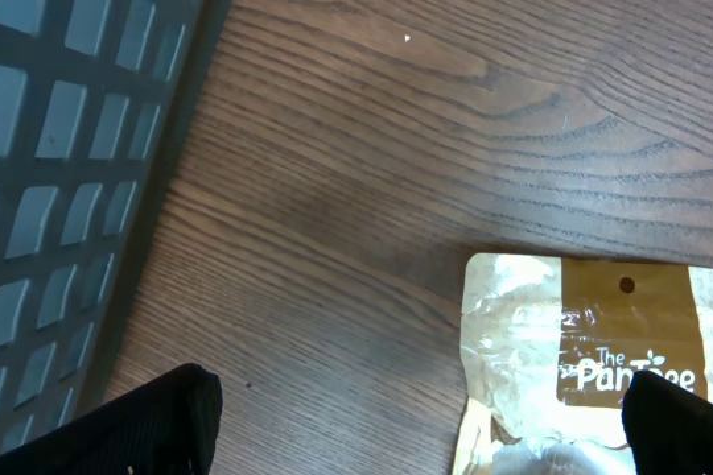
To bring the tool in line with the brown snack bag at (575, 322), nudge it right.
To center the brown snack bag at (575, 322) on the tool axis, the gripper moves 7.1cm right and 4.4cm down.
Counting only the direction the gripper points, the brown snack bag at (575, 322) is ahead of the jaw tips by 8.2cm.
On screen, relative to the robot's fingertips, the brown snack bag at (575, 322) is higher.
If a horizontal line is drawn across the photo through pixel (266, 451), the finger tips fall above it.
